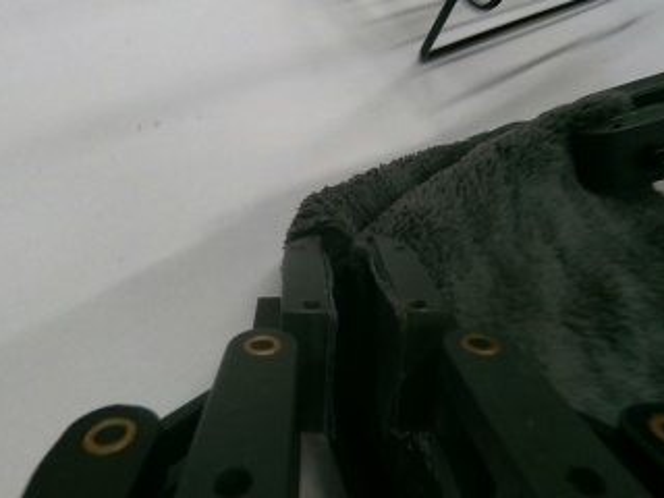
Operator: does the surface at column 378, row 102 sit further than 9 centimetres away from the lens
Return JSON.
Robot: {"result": true}
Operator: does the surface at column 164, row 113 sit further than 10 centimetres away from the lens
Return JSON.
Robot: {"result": true}
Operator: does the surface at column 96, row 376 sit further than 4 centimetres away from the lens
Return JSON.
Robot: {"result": true}
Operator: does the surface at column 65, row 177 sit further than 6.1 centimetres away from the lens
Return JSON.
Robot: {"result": true}
